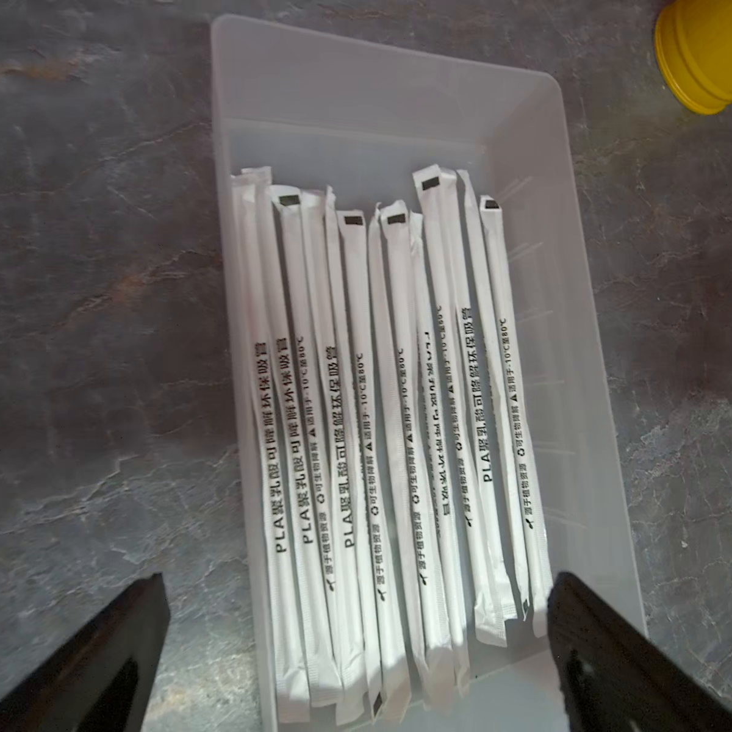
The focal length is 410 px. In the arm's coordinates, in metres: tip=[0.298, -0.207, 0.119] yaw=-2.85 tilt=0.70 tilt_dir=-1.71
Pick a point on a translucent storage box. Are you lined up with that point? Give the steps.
Translucent storage box: pixel (348, 113)
Where the gripper would land if lowered straight down: (281, 514)
Offset right in the picture ~ 0.029 m
Offset up in the picture ~ 0.192 m
Picture right, in the arm's axes = (cos(yaw), sin(yaw)) = (cos(-2.85), sin(-2.85)) = (-0.958, -0.287)
Picture up, in the arm's axes = (-sin(yaw), cos(yaw)) = (0.287, -0.958)
Move = offset right * picture right + offset up * picture up = 0.029 * (-0.958, -0.287) + 0.192 * (0.287, -0.958) = (0.027, -0.192) m
Target = tip + move = (0.298, -0.207) + (0.027, -0.192) = (0.325, -0.399) m
Distance to move = sqrt(0.027**2 + (-0.192)**2) = 0.194 m
Lined up (within 0.02 m)? 0.194 >= 0.02, so no
